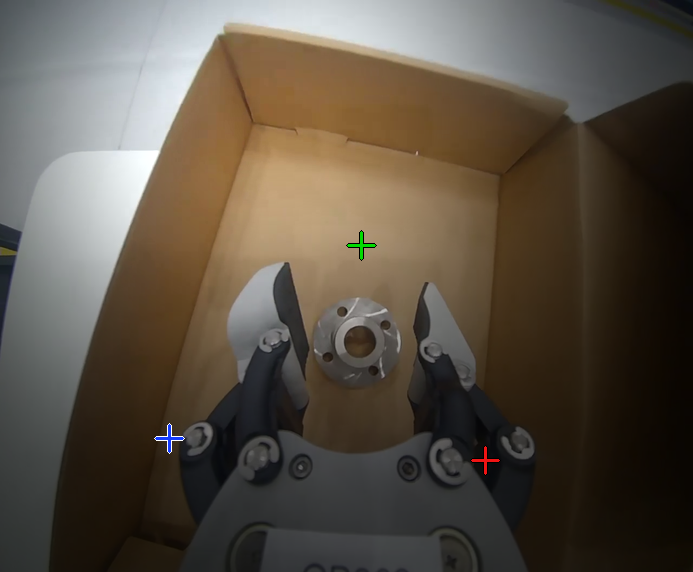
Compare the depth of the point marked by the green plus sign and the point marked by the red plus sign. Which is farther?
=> the point marked by the green plus sign
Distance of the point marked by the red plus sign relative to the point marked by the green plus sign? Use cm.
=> about 13.9 cm
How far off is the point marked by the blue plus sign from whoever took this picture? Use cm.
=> about 15.7 cm
